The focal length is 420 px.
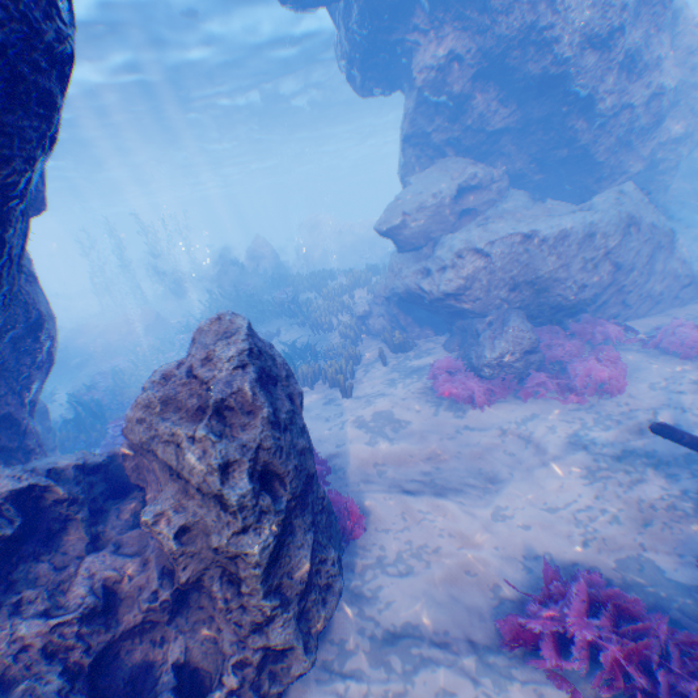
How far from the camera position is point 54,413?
1499 cm

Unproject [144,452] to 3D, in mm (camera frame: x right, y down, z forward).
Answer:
(-2321, 1177, 4627)

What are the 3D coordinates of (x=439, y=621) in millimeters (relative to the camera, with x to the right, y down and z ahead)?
(1149, 3506, 5375)

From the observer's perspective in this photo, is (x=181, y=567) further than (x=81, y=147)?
No

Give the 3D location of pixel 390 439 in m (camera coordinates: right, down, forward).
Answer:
(0.87, 1.93, 8.92)

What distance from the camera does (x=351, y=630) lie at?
5.19m

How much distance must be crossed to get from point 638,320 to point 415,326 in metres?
6.35

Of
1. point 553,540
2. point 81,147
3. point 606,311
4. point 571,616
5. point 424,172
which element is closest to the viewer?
point 571,616

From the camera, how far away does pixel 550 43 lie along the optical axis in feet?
33.0

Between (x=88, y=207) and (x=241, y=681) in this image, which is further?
(x=88, y=207)

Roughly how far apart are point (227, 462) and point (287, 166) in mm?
56615

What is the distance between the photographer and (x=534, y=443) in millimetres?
8521

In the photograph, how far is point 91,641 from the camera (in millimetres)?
3911

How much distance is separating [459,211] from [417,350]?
4.32 m

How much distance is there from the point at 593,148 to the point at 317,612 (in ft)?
42.9

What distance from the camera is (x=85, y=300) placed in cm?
4352

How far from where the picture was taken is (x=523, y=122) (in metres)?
12.0

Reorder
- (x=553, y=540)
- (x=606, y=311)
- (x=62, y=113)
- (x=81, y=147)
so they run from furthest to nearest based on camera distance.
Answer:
(x=81, y=147) > (x=606, y=311) > (x=553, y=540) > (x=62, y=113)

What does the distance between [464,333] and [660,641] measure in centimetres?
830

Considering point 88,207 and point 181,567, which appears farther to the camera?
point 88,207

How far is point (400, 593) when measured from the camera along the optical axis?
5.74 meters

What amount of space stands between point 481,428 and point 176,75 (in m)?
21.9

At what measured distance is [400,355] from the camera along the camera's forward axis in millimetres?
13347
